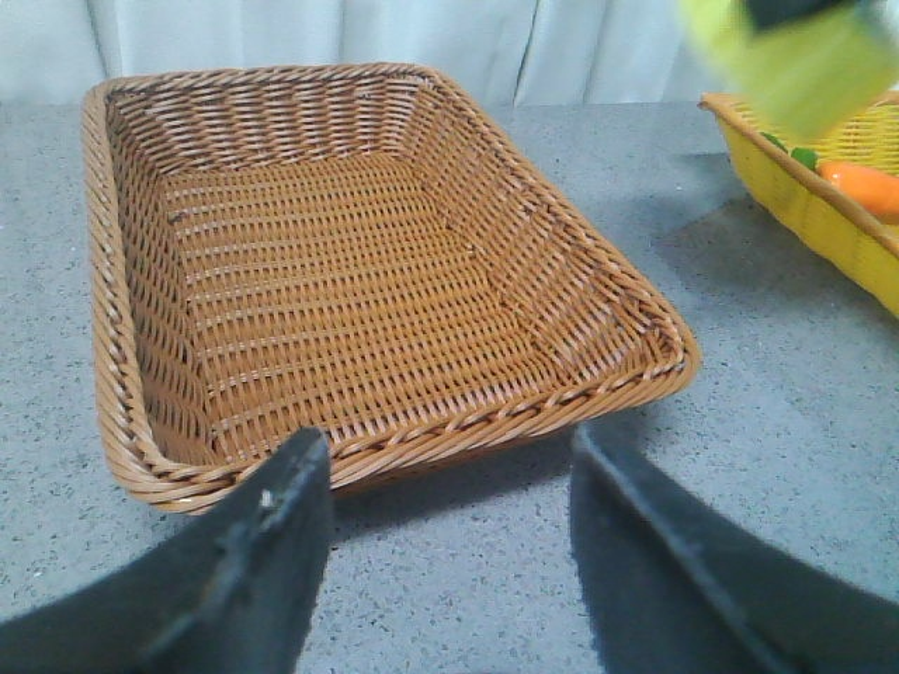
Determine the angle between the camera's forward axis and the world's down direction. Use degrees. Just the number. 48
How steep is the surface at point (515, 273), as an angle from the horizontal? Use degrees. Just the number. 62
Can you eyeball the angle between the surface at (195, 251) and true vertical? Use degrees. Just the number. 89
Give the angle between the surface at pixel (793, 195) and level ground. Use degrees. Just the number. 63
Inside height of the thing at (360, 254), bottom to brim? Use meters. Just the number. 0.056
